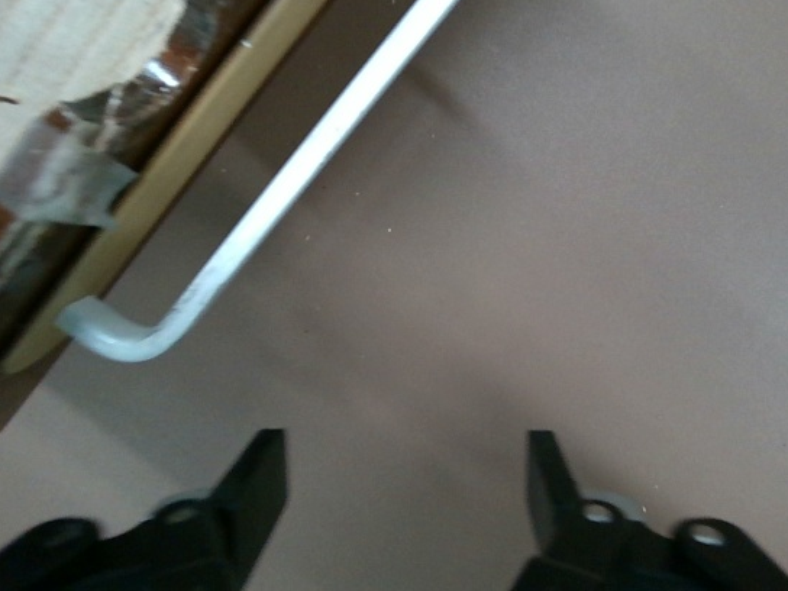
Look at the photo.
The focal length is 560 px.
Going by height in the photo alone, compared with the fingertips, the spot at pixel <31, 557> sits lower.
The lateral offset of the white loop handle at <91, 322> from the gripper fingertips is 89 millimetres to the left.
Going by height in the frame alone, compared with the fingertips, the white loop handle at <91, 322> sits higher.
